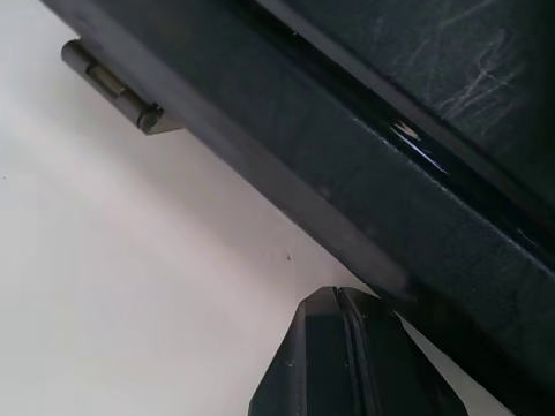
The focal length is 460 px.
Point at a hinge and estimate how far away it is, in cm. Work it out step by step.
Pixel: (117, 90)
Edges: (63, 46), (167, 132)
Apparent size = √((167 − 63)² + (132 − 46)²) = 135 px
Actual size ≈ 2.7 cm
Depth = focal length × actual size / apparent size = 460 × 2.7 / 135 = 9.2 cm
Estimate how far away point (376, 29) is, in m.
0.061
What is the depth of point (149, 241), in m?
0.105
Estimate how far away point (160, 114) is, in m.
0.091
